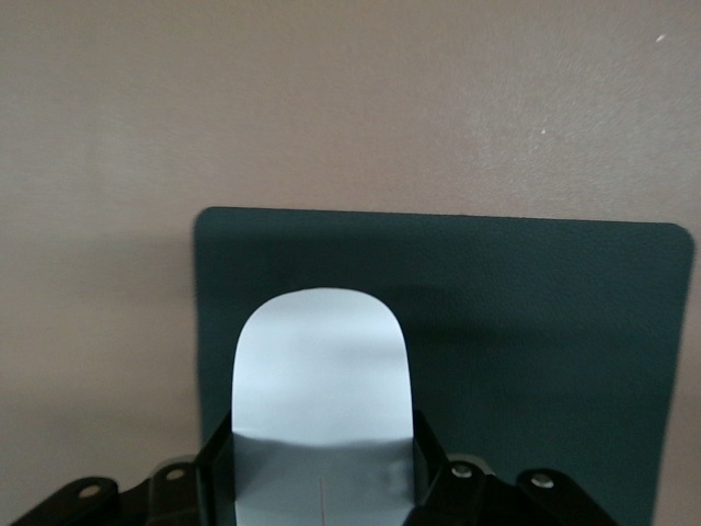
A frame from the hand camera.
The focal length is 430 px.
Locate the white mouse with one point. <320, 362>
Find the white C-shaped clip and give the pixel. Not in the image
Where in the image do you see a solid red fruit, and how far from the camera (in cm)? No solid red fruit in this image
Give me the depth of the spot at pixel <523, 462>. 18.7 cm
